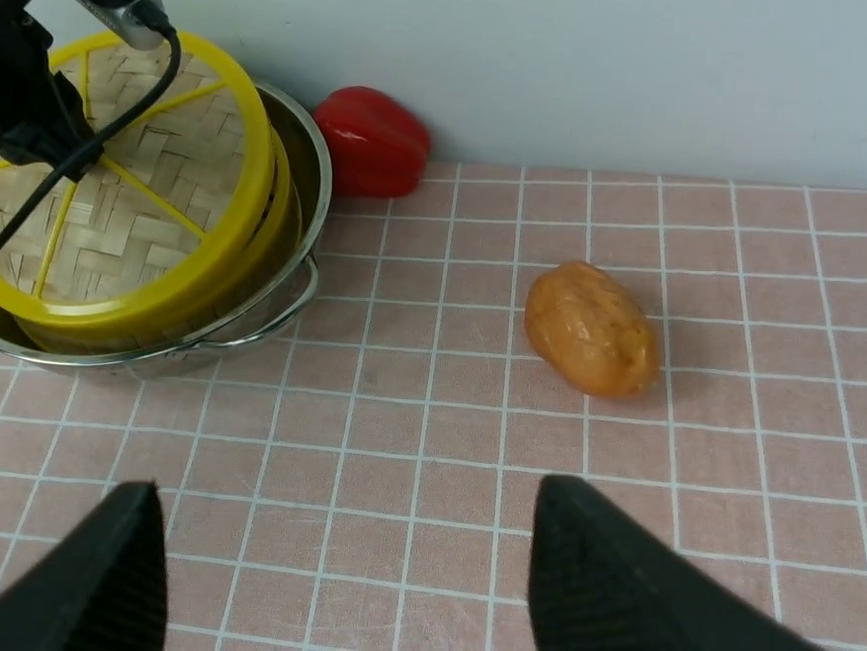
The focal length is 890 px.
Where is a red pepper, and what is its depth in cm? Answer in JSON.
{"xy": [375, 140], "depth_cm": 64.3}
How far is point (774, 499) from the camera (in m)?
0.502
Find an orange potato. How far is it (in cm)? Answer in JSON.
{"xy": [591, 329], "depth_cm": 52.0}
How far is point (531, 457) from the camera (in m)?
0.540
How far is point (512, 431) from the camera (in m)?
0.552
